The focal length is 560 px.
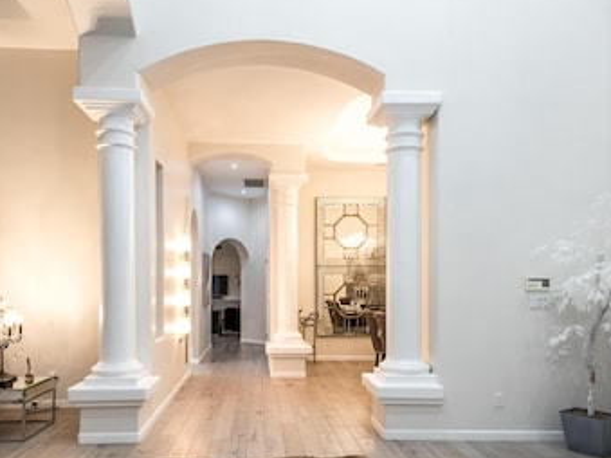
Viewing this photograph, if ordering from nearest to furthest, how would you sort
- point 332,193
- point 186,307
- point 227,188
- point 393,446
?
point 393,446 < point 186,307 < point 332,193 < point 227,188

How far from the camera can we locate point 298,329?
850 centimetres

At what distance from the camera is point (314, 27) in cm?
452

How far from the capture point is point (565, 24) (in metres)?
4.71

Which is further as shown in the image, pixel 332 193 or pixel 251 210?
pixel 251 210

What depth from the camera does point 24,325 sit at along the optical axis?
17.3 ft

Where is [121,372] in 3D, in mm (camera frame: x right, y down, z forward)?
(-1427, 1112, 4172)

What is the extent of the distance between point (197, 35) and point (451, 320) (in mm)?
2949

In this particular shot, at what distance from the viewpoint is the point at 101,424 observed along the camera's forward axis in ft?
13.4

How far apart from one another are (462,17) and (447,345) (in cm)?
258

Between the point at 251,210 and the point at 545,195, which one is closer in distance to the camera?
the point at 545,195

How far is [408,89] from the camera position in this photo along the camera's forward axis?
4615 millimetres

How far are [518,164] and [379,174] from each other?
5193 mm

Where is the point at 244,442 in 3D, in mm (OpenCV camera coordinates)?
(-480, 1670, 4207)

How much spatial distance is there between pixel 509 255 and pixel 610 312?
31.8 inches

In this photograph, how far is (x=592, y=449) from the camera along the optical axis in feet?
13.0

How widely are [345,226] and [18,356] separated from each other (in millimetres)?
5749

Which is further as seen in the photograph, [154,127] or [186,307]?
[186,307]

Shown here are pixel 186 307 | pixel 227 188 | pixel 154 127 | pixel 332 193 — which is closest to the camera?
pixel 154 127

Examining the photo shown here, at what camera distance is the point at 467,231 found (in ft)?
14.7

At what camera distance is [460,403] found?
4.35 m

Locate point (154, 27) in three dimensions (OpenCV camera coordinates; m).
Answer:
(-1.18, -1.53, 4.43)

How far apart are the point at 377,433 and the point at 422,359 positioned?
27.9 inches
